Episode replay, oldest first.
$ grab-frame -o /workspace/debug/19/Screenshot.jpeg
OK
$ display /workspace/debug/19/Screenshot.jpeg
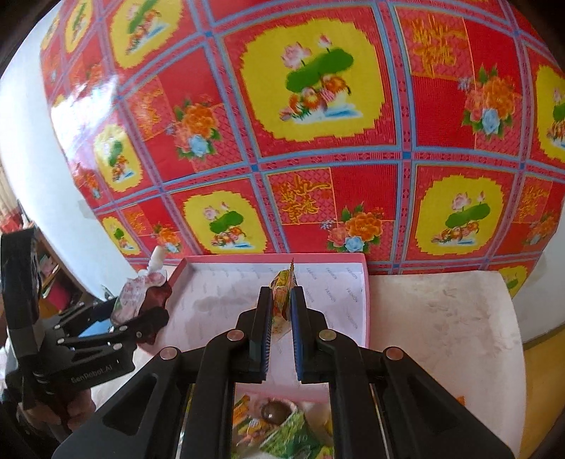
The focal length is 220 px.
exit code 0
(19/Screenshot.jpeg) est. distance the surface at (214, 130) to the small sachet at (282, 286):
164 millimeters
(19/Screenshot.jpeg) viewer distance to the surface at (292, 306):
100 millimeters
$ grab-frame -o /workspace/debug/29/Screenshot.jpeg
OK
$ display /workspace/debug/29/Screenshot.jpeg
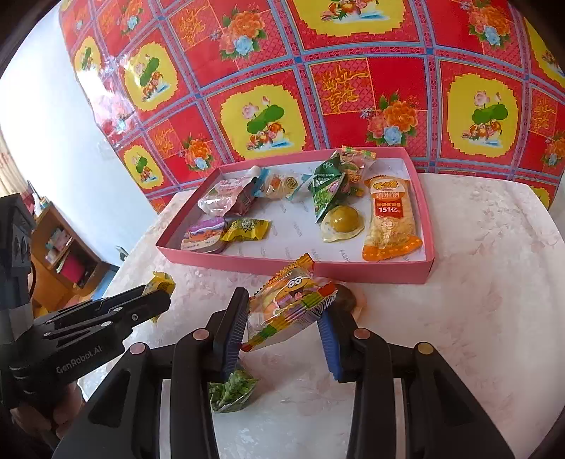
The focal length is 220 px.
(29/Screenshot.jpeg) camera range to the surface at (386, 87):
175 millimeters
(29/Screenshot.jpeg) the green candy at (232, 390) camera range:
101 millimeters
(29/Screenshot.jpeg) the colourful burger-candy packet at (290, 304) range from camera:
96 millimeters
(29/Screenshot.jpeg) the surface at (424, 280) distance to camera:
134 millimeters
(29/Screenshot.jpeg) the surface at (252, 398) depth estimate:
119 millimeters
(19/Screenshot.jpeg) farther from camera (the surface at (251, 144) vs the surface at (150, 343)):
the surface at (251, 144)
